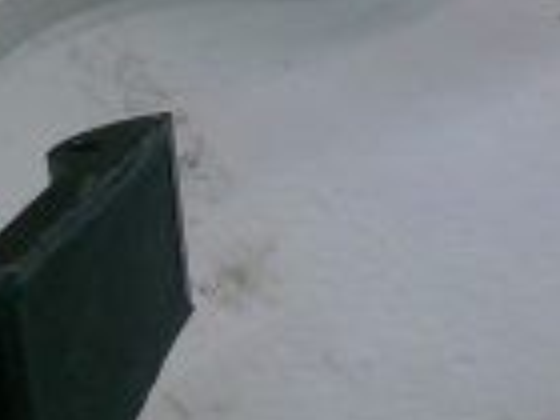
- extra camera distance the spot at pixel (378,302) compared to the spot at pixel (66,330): 10.2cm
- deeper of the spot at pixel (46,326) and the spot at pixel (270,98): The spot at pixel (270,98)
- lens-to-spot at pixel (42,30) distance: 26.2cm
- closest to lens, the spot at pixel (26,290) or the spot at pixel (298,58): The spot at pixel (26,290)
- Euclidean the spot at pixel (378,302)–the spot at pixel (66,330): 11.0cm
